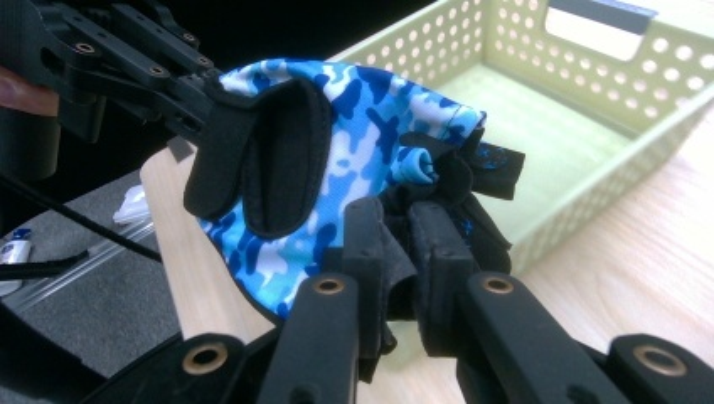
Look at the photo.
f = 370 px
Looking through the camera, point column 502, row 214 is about 27.1 centimetres away.
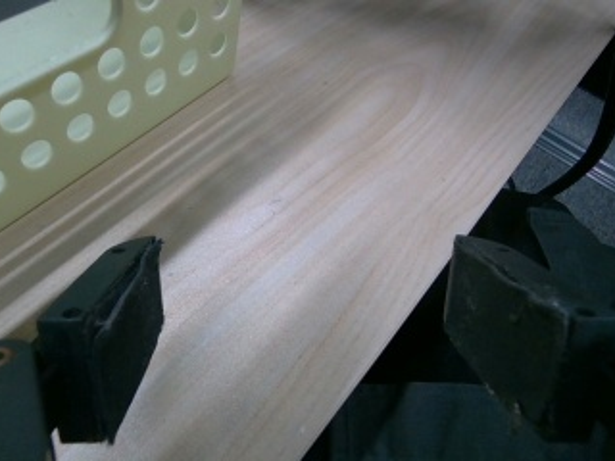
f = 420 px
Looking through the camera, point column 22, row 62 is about 15.8 centimetres away.
